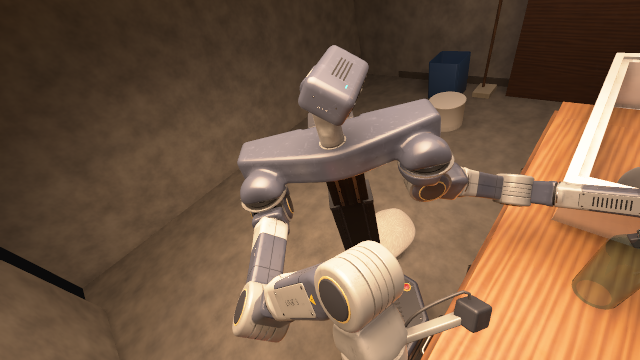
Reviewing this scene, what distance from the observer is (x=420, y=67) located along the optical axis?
3.579m

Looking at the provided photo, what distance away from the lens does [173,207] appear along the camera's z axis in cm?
276.8

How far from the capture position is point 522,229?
33.26 inches

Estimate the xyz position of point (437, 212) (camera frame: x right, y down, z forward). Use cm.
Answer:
(92.7, 25.7, 203.4)

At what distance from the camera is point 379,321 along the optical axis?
24.3 cm

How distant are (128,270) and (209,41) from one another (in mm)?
2311

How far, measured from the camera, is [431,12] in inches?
120.50

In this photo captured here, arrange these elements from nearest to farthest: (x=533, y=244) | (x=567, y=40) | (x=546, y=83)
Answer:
(x=533, y=244)
(x=567, y=40)
(x=546, y=83)

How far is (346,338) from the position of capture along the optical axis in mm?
241

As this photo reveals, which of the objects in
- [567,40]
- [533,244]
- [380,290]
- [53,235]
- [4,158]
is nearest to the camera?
[380,290]

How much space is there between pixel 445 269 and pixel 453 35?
109.42 inches

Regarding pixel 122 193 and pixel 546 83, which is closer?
pixel 122 193

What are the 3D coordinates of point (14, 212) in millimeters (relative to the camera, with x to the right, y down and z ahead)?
(-2287, 243, 1929)

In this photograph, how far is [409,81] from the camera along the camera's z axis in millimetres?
3704

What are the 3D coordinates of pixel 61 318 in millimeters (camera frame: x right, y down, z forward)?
(-1673, 896, 1668)

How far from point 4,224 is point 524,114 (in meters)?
4.561

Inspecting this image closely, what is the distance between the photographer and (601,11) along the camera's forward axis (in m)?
2.049

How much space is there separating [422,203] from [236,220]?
173.5cm

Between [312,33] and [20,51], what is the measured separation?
2679 millimetres

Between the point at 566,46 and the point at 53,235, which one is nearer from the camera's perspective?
the point at 53,235

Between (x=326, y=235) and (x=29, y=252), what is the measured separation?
2.383 m

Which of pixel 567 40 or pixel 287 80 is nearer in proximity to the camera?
pixel 567 40

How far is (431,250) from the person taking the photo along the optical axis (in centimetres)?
182.4
